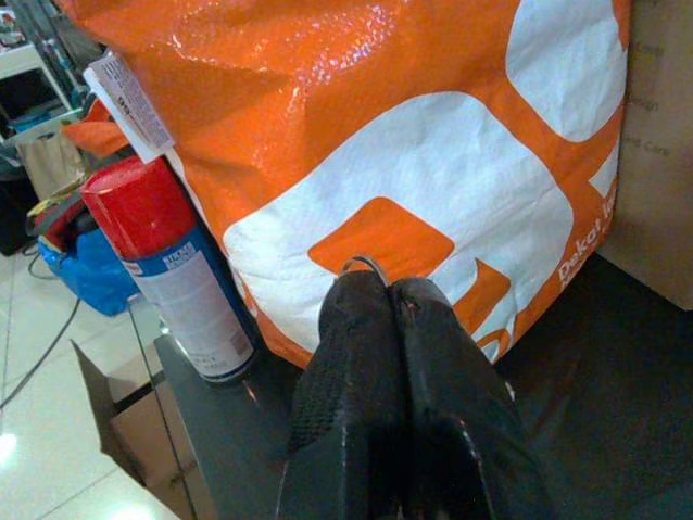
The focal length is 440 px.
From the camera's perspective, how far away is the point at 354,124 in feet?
0.627

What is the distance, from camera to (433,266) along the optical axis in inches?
9.30

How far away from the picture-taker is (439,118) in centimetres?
20.4

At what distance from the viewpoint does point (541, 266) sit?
0.957 ft

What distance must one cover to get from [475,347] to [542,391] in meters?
0.288

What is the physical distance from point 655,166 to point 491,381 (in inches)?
13.21

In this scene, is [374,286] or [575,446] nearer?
[374,286]

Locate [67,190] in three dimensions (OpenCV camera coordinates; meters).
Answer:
(-0.928, -0.231, 1.453)

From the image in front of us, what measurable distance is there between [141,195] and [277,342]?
127 millimetres

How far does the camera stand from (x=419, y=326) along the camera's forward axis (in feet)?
0.231

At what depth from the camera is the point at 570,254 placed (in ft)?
1.033

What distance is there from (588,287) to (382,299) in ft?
1.168

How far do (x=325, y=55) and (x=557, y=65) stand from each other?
0.127 metres

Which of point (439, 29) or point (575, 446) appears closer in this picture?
point (439, 29)

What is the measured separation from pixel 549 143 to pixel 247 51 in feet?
0.555

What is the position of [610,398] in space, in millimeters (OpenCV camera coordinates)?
(184, 97, 302)

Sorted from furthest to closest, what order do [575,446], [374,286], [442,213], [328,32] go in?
[575,446] → [442,213] → [328,32] → [374,286]

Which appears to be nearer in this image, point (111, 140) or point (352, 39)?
point (352, 39)

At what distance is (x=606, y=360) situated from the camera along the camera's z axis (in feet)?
1.059

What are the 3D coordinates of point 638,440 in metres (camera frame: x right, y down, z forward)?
(0.187, 0.116, 0.278)

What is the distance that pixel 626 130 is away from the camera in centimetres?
32.6

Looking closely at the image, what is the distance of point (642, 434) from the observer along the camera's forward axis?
0.280 metres

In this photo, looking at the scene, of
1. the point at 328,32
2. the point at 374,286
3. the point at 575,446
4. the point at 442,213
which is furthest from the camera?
the point at 575,446
